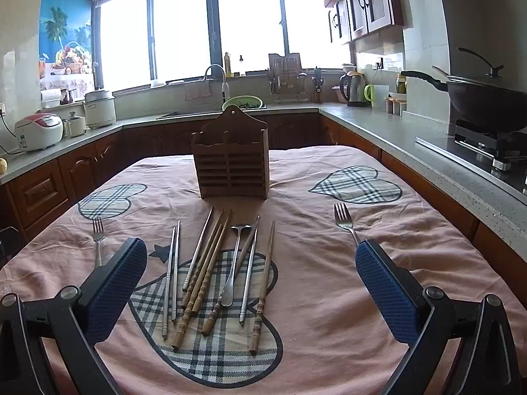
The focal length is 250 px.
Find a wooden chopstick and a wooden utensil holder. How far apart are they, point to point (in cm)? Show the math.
Wooden chopstick: pixel (268, 256), depth ≈ 30.6 cm
Wooden utensil holder: pixel (229, 149), depth ≈ 45.7 cm
Gap in the image plane ≈ 15.7 cm
Depth gap = 45.7 − 30.6 = 15.1 cm
Straight-line distance = √(gap in the image plane² + depth gap²) = √(15.7² + 15.1²) = 21.8 cm
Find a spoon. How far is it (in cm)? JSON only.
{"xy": [227, 294], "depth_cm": 24.4}
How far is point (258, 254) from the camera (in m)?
0.315
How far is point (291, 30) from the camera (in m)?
1.938
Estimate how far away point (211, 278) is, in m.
0.277
